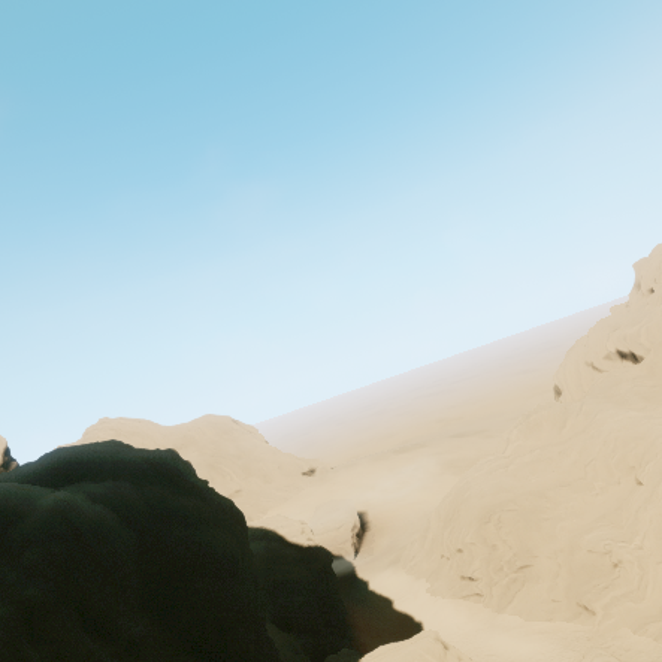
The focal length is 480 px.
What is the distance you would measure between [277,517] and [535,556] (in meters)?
28.6

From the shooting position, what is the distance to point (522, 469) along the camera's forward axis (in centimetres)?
4878

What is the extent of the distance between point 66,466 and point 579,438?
4684cm

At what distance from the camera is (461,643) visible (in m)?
42.6

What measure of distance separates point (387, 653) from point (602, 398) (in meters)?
40.9

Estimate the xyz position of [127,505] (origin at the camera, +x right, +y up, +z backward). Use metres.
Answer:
(-13.76, -11.97, -32.26)

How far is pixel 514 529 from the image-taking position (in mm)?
43924

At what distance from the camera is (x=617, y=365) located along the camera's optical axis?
61.4 m

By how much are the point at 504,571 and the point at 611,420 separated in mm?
18365

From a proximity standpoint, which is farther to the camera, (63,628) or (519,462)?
(519,462)

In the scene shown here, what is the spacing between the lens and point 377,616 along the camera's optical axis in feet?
161

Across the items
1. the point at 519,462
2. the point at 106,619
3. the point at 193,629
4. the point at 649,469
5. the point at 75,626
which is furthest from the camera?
the point at 519,462

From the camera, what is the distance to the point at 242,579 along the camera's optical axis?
32651 mm

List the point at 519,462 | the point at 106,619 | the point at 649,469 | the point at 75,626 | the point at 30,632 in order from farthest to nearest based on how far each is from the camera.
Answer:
the point at 519,462 → the point at 649,469 → the point at 106,619 → the point at 75,626 → the point at 30,632

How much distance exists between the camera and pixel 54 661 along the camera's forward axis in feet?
63.8

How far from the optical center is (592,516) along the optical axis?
43.0 metres

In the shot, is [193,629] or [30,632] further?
[193,629]

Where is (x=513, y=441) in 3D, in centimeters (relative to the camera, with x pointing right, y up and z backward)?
(2014, -1234, -5207)

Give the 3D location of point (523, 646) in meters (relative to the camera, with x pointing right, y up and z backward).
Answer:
(16.39, -26.86, -39.51)

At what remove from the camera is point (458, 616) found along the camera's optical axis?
4519 centimetres

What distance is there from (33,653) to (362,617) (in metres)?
37.5

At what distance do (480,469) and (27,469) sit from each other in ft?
139

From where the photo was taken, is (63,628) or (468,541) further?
(468,541)
